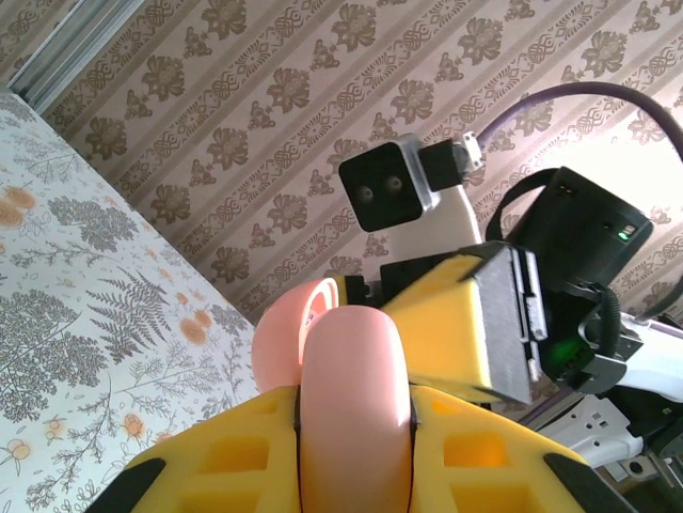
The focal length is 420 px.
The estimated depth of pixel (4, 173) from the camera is 45 cm.
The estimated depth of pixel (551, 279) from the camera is 24 cm.
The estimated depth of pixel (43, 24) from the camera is 57 cm.
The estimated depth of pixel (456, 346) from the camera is 13 cm.
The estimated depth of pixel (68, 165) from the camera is 56 cm.
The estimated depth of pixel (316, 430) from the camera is 7 cm.
